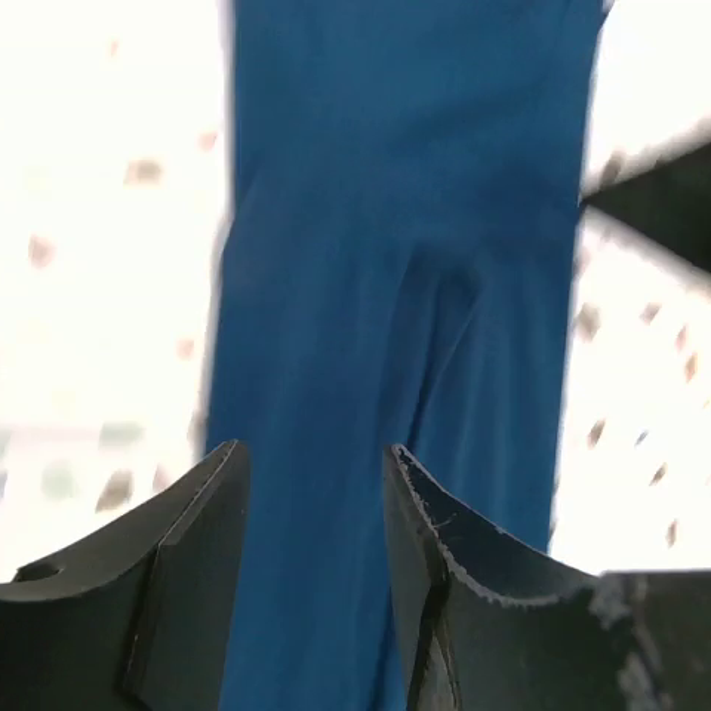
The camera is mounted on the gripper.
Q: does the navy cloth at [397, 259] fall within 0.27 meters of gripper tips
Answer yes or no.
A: Yes.
